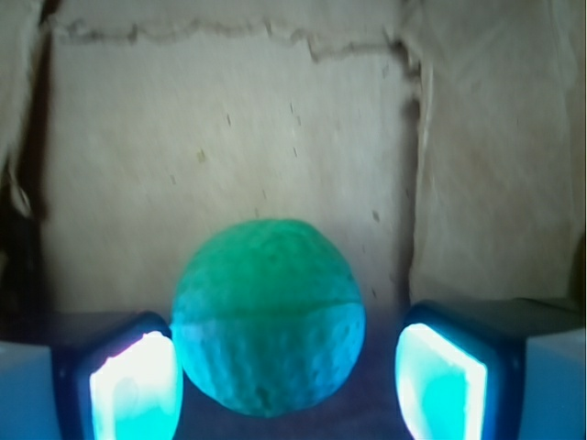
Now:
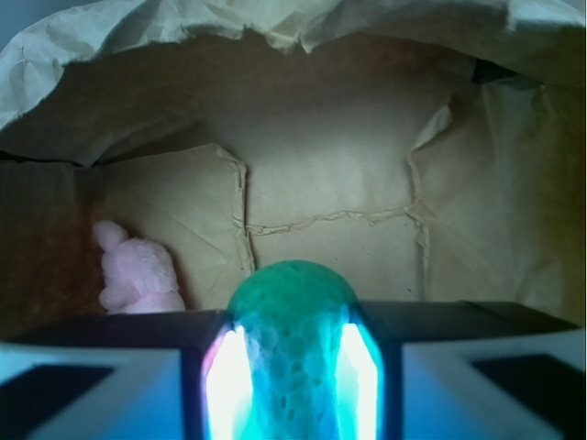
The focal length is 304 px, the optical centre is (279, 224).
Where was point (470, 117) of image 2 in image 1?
out of view
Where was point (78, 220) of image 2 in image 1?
out of view
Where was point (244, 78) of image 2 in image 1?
out of view
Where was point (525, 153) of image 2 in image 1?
out of view
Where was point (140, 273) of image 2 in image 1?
out of view
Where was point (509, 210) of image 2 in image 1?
[569, 89]
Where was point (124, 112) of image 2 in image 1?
out of view
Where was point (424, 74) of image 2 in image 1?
out of view
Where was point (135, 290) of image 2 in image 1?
out of view
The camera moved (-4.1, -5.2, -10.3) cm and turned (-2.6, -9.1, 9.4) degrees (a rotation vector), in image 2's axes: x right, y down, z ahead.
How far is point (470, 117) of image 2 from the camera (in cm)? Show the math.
Match in image 1: out of view, so can't triangulate
Estimated depth ≈ 16.4 cm
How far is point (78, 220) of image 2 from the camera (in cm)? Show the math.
Match in image 1: out of view, so can't triangulate
Estimated depth ≈ 17.1 cm
